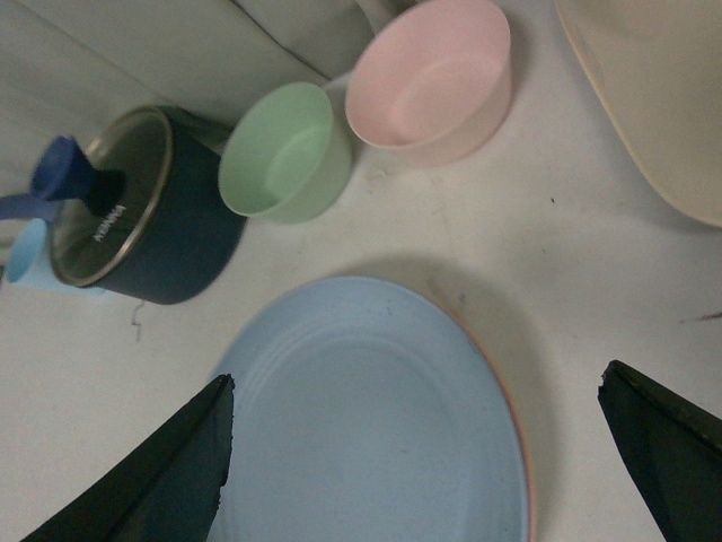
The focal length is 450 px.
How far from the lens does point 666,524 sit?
0.08 m

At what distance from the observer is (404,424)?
260 millimetres

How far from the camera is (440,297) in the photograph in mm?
283

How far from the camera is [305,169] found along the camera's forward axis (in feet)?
1.27

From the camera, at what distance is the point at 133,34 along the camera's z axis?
328 mm

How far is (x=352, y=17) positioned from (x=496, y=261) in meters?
0.21

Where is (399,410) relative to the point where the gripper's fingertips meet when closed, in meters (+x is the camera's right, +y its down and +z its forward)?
(0.015, 0.056, 0.163)

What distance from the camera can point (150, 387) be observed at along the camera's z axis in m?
0.41

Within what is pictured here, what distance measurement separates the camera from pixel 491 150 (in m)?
0.30

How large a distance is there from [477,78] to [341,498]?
0.29m

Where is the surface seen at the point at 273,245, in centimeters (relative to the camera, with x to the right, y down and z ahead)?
(-7.5, -2.6, 38.2)

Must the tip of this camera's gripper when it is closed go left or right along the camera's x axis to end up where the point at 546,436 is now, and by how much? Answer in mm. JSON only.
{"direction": "right", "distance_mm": 86}

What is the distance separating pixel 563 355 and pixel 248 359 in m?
0.21

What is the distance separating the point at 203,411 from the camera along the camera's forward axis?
0.282ft

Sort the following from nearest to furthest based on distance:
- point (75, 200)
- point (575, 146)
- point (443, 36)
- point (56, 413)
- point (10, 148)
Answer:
point (575, 146)
point (443, 36)
point (75, 200)
point (10, 148)
point (56, 413)

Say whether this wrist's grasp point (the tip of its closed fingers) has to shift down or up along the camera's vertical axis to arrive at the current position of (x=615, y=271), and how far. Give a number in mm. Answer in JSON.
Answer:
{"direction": "up", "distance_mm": 25}

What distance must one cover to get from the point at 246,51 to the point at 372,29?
10.1 centimetres

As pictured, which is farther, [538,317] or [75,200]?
[75,200]

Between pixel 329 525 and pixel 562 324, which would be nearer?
pixel 562 324

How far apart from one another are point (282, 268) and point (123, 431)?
0.740 feet

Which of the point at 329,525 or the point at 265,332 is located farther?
the point at 265,332

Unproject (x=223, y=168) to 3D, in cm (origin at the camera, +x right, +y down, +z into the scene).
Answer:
(-11.6, -9.0, 37.7)

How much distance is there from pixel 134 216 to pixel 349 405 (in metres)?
0.22

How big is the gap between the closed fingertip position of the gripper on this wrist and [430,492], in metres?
0.17

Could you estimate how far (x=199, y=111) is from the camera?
41.0 cm

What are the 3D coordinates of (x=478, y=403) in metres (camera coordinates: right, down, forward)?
(0.059, 0.063, 0.224)

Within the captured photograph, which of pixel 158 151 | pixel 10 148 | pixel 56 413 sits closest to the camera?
pixel 158 151
